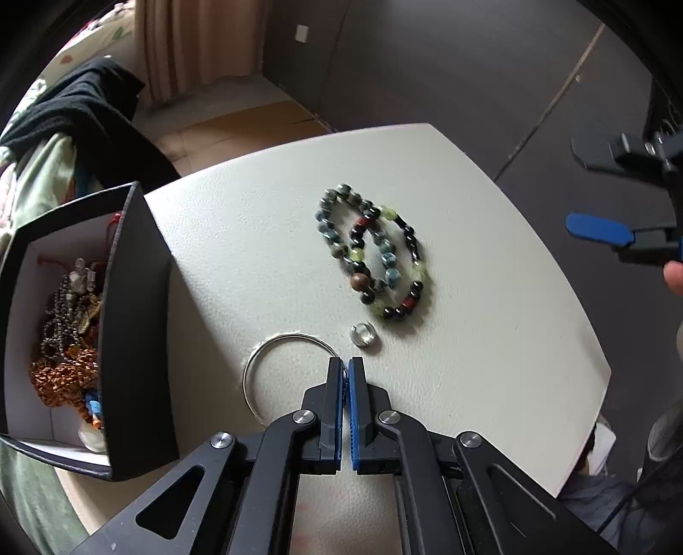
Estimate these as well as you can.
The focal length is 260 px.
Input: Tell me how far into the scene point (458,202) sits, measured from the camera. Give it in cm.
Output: 19.9 cm
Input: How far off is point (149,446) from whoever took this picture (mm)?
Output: 66 mm
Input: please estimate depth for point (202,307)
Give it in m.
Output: 0.124 m
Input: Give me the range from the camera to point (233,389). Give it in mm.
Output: 112 mm
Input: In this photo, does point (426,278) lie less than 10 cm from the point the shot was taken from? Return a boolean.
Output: False
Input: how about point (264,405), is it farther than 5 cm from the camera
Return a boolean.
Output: True
